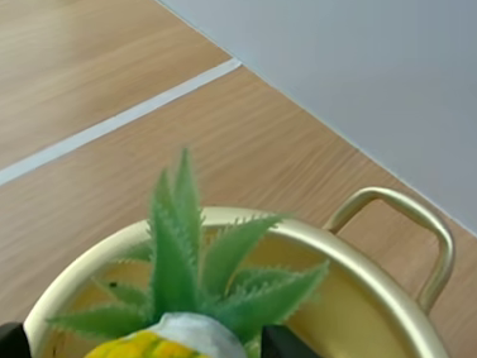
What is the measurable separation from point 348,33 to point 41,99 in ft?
0.739

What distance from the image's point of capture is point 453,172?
0.309 m

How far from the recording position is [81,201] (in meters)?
0.306

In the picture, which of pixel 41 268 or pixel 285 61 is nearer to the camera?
pixel 41 268

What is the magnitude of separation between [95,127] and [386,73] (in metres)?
0.199

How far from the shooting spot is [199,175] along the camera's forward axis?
0.331 meters

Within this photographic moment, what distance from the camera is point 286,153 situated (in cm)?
35.2

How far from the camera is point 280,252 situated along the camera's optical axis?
0.215m

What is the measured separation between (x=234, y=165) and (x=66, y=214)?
0.382ft

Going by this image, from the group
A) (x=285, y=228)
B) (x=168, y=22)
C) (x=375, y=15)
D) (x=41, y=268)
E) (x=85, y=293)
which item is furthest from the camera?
(x=168, y=22)

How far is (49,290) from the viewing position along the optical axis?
0.186 metres

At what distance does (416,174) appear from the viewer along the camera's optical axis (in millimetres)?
333

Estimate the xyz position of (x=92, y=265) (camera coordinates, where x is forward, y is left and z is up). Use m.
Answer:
(0.196, 0.060, -0.035)

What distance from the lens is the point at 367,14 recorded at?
303mm

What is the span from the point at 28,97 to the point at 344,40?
232 mm

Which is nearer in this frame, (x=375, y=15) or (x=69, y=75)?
(x=375, y=15)

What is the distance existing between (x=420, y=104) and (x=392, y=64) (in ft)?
0.097

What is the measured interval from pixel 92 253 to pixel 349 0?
217 mm

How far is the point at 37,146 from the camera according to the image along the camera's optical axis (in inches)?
13.15

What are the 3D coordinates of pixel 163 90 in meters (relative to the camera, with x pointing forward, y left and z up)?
(0.386, 0.059, 0.069)

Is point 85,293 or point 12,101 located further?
point 12,101

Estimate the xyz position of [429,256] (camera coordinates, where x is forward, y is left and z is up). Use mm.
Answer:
(304, -116, -47)

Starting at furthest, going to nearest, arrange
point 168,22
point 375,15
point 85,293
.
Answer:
point 168,22 → point 375,15 → point 85,293
